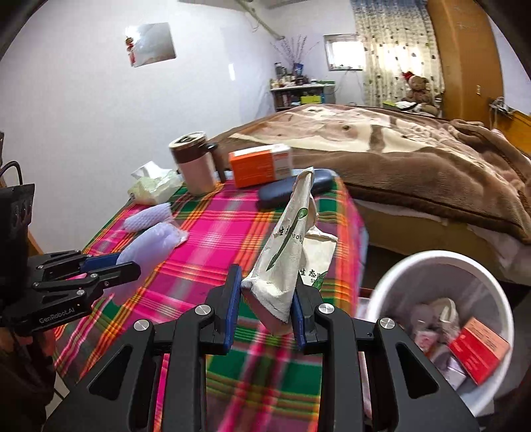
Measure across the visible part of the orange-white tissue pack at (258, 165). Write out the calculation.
Real size ≈ 12.3 cm
Edge pixels: (232, 170), (291, 159)
Size in pixels = √((291 − 232)² + (170 − 159)²) = 60 px
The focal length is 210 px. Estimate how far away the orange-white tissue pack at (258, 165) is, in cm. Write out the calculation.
Depth = focal length × real size / size in pixels = 210 × 12.3 / 60 = 43.0 cm
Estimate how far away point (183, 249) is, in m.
0.316
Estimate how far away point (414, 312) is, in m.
0.234
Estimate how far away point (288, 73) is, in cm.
220.5
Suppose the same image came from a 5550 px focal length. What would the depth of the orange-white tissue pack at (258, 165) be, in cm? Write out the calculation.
Depth = focal length × real size / size in pixels = 5550 × 12.3 / 60 = 1137.8 cm
